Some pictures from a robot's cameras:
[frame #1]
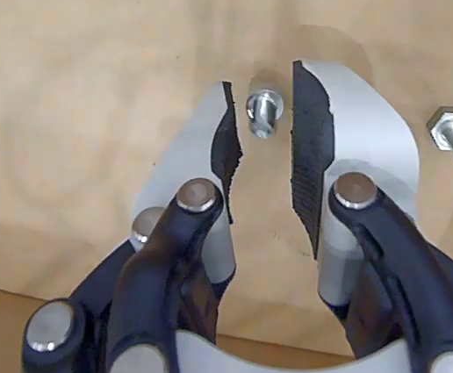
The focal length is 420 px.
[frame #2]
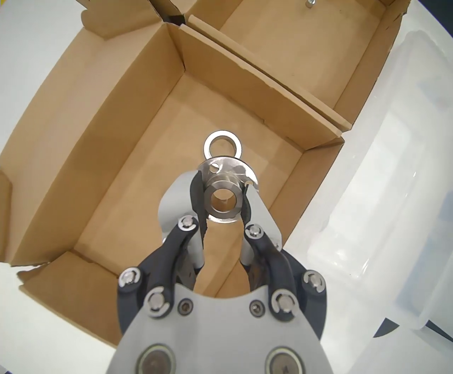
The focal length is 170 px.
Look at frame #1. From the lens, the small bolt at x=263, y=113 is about 13.1 cm away.
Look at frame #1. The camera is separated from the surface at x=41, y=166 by 17.6 cm.
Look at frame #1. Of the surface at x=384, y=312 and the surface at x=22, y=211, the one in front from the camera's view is the surface at x=384, y=312.
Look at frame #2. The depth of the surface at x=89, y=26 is 26.3 cm.
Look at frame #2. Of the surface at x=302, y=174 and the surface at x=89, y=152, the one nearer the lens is the surface at x=89, y=152.
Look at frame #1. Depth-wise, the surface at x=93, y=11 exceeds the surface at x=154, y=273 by 5.7 cm.
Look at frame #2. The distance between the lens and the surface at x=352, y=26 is 24.7 cm.
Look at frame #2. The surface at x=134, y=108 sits 19.2 cm from the camera.
